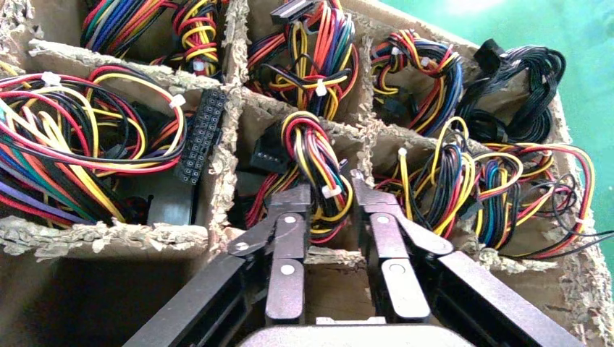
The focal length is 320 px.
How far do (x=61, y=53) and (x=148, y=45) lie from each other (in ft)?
0.219

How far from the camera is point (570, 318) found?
0.241 m

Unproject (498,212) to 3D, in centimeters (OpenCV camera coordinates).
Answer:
(13.5, 2.6, 22.3)

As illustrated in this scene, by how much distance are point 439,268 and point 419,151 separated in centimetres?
14.8

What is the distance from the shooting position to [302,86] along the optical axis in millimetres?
178

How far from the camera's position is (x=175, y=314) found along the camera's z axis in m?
0.073

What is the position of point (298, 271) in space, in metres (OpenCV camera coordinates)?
(-0.003, 0.026, 0.086)

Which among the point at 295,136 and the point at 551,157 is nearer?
the point at 295,136

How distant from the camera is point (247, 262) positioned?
3.66 inches

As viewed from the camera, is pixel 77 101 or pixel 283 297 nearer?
pixel 283 297

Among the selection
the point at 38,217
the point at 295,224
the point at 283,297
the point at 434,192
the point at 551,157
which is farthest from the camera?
the point at 551,157

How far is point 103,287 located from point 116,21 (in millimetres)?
190

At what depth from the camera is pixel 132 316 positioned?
0.240 m

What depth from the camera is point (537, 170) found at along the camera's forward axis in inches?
10.50

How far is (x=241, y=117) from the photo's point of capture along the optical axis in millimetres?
183

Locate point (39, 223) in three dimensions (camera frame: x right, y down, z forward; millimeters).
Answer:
(-121, 21, 140)

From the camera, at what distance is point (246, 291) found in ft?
0.308

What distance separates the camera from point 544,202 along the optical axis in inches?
9.30

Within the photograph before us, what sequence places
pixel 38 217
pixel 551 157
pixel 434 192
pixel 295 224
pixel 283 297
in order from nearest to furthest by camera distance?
1. pixel 283 297
2. pixel 295 224
3. pixel 38 217
4. pixel 434 192
5. pixel 551 157

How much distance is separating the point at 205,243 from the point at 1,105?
0.093 m

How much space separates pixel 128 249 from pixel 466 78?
0.276 m

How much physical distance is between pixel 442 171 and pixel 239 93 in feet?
0.430

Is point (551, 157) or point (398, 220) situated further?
point (551, 157)
